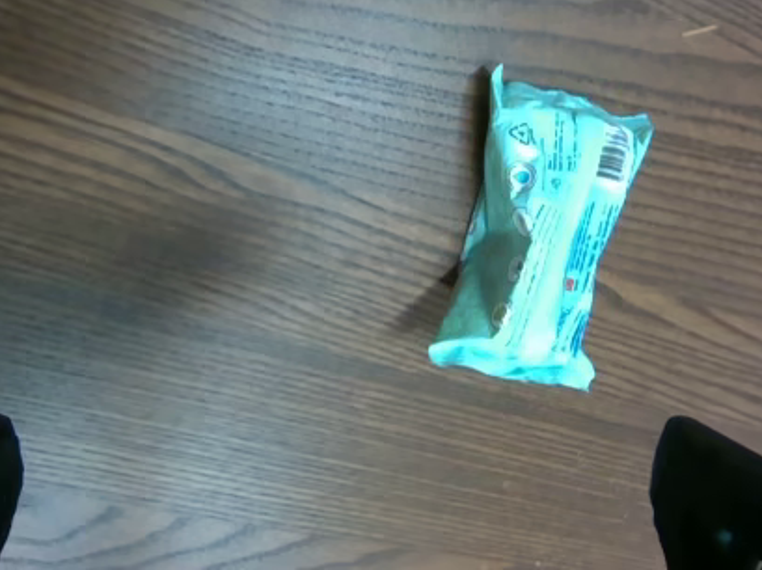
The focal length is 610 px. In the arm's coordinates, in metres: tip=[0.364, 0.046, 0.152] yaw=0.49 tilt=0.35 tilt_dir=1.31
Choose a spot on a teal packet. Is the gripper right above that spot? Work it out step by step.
Teal packet: pixel (567, 149)
Going straight down, the gripper lands at: (230, 241)
Error right in the picture ≈ 0.132 m
Error up in the picture ≈ 0.039 m
Picture right, in the arm's axes = (cos(yaw), sin(yaw)) = (cos(0.49), sin(0.49)) = (0.882, 0.471)
Picture up, in the arm's axes = (-sin(yaw), cos(yaw)) = (-0.471, 0.882)
Move = error right × picture right + error up × picture up = 0.132 × (0.882, 0.471) + 0.039 × (-0.471, 0.882) = (0.098, 0.097) m
Goal = tip + move = (0.364, 0.046) + (0.098, 0.097) = (0.462, 0.143) m
Distance to move = √(0.098² + 0.097²) = 0.138 m
Lined up (within 0.02 m)? 0.138 ≥ 0.02, so no
